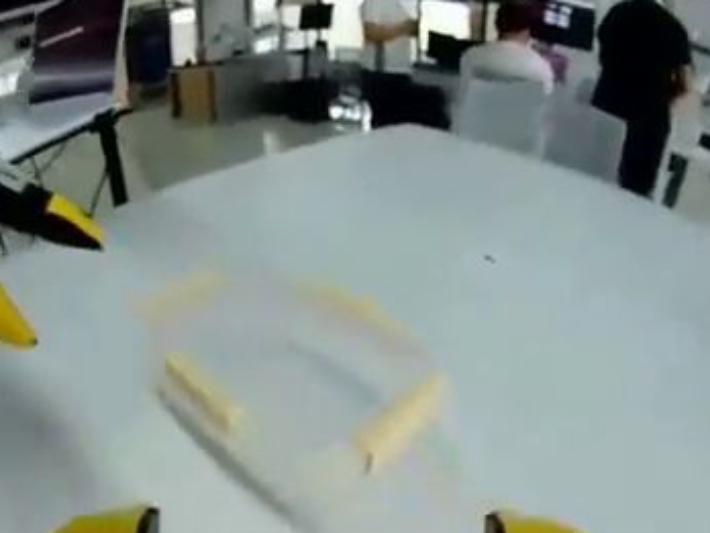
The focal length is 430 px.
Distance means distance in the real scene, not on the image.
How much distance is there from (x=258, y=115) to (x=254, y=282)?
4.887 metres

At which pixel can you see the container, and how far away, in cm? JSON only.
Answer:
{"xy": [296, 370], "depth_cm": 31.7}

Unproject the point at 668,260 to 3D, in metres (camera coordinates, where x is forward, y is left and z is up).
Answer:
(0.547, -0.488, 0.029)

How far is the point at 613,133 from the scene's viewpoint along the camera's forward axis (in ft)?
2.995

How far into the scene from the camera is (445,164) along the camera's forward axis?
824mm

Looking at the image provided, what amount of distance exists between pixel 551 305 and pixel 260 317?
28.8 centimetres

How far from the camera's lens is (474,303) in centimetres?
40.7

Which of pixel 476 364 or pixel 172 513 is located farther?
pixel 476 364

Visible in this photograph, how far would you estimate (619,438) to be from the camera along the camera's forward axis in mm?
266

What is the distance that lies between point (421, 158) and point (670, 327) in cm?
57.9

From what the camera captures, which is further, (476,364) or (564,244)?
(564,244)

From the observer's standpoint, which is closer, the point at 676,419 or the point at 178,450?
the point at 178,450

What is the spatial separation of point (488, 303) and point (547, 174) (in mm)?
568

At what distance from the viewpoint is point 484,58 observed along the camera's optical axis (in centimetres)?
217.7

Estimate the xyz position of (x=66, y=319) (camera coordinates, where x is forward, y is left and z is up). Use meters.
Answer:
(0.356, 0.283, -0.044)

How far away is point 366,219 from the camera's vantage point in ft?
1.847

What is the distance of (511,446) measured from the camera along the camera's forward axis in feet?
0.860

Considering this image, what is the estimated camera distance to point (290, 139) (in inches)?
154.95
